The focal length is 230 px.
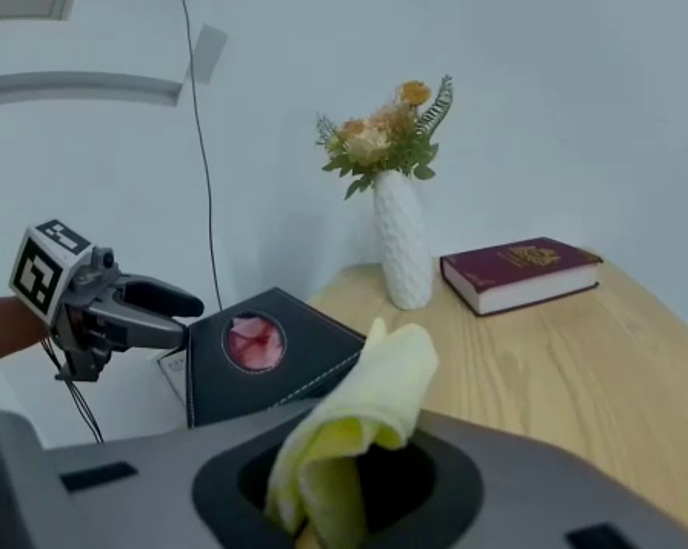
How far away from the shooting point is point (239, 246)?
805mm

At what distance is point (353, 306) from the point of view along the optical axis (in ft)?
1.336

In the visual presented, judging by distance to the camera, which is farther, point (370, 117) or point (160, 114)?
point (160, 114)

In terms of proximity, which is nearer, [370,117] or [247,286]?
[370,117]

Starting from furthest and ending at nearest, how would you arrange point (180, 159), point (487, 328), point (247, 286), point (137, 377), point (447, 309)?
point (247, 286) > point (180, 159) > point (137, 377) > point (447, 309) > point (487, 328)

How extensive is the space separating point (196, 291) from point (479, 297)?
2.423ft

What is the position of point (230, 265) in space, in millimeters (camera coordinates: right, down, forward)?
(-404, -35, 775)

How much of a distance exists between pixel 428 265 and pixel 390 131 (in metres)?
0.186

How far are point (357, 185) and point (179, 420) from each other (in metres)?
0.777

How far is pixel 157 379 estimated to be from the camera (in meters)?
0.501

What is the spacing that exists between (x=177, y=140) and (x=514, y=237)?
0.991 meters

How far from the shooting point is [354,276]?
55.5 centimetres

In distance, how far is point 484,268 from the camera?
315 millimetres

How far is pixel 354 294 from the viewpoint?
0.456m

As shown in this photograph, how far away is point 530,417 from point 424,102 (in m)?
0.345

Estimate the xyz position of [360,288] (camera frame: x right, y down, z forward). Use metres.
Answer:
(0.035, 0.029, 0.476)

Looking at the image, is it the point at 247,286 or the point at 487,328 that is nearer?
the point at 487,328

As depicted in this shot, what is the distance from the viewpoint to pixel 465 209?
472 millimetres

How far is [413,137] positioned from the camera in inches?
9.85

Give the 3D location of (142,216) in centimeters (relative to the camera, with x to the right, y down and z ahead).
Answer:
(-55.2, -16.5, 51.2)

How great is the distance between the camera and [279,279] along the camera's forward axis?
2.559 feet

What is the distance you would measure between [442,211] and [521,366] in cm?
39.0

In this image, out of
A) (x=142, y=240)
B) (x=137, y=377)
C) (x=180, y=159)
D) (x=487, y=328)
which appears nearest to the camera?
(x=487, y=328)
